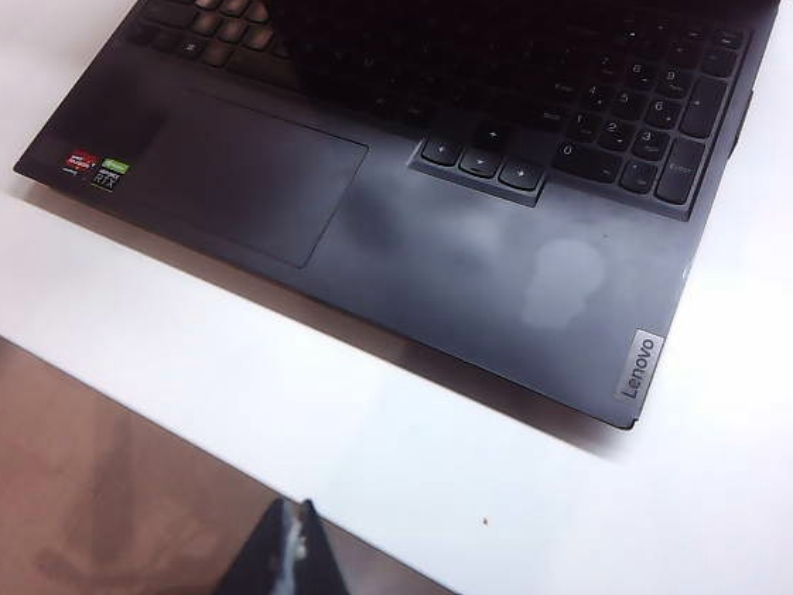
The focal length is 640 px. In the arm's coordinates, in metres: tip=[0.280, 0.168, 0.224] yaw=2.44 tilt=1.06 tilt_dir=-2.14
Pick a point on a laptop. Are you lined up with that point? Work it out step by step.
Laptop: pixel (454, 242)
Going straight down, the gripper lands at: (435, 567)
Error right in the image: about 0.018 m
Error up in the image: about 0.134 m
Image right, in the arm's axes = (cos(yaw), sin(yaw)) = (cos(2.44), sin(2.44)) = (-0.764, 0.645)
Image up, in the arm's axes = (-sin(yaw), cos(yaw)) = (-0.645, -0.764)
Move = error right * image right + error up * image up = 0.018 * (-0.764, 0.645) + 0.134 * (-0.645, -0.764) = (-0.100, -0.091) m
Target = tip + move = (0.280, 0.168) + (-0.100, -0.091) = (0.180, 0.077) m
Length of the move = sqrt((-0.100)^2 + (-0.091)^2) = 0.135 m
Lined up (within 0.02 m)? 0.135 >= 0.02, so no
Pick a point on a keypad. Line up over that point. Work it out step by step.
Keypad: pixel (645, 106)
Going straight down, the gripper lands at: (435, 567)
Error right in the image: about 0.113 m
Error up in the image: about 0.203 m
Image right, in the arm's axes = (cos(yaw), sin(yaw)) = (cos(2.44), sin(2.44)) = (-0.764, 0.645)
Image up, in the arm's axes = (-sin(yaw), cos(yaw)) = (-0.645, -0.764)
Move = error right * image right + error up * image up = 0.113 * (-0.764, 0.645) + 0.203 * (-0.645, -0.764) = (-0.217, -0.082) m
Target = tip + move = (0.280, 0.168) + (-0.217, -0.082) = (0.063, 0.086) m
Length of the move = sqrt((-0.217)^2 + (-0.082)^2) = 0.232 m
Lined up before the move (within 0.02 m)? 0.232 >= 0.02, so no
